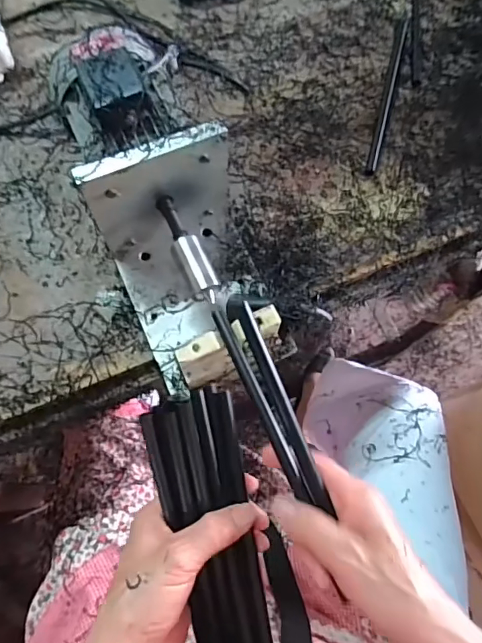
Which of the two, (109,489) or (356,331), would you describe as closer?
(109,489)

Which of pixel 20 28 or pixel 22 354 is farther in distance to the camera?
pixel 20 28

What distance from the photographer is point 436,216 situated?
46.3 centimetres

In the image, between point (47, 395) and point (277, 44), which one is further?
point (277, 44)

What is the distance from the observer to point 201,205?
418mm

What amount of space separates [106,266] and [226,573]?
0.276 m

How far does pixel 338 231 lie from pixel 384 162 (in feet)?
0.311

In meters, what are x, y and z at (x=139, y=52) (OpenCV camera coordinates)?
(-0.083, -0.219, 0.389)

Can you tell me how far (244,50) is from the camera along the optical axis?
528mm

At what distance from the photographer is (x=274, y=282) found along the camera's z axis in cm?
42.9

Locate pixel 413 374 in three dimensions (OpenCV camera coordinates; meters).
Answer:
(0.441, 0.136, 1.218)

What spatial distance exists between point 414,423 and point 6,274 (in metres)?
0.466

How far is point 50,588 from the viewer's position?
46.9 cm

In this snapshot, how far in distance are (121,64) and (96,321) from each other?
0.674ft

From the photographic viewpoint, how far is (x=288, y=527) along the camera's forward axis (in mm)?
296

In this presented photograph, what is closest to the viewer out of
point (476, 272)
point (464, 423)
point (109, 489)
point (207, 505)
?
point (207, 505)

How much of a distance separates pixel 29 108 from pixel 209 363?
0.344 meters

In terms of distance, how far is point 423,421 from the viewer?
0.566m

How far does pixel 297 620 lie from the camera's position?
15.24 inches

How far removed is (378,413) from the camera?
1.933ft

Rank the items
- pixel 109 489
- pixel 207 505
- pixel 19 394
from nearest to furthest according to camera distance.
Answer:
1. pixel 207 505
2. pixel 19 394
3. pixel 109 489

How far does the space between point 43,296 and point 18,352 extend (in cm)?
5.5

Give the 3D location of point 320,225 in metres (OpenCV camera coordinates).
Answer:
(0.076, -0.092, 0.456)
